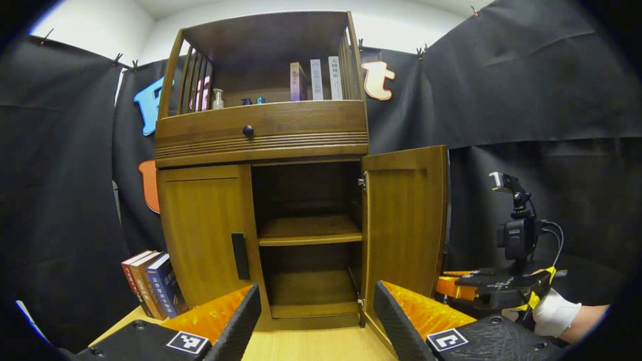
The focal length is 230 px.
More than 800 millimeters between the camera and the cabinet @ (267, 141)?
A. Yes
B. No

B

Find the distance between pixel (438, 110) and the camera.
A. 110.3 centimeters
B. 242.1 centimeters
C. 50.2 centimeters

A

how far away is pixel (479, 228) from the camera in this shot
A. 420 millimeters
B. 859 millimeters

B

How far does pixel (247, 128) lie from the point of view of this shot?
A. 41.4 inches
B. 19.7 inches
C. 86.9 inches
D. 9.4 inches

B

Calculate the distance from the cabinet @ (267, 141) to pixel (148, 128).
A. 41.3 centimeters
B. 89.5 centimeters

B

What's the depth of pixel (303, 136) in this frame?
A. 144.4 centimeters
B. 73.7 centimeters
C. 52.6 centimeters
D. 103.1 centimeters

C

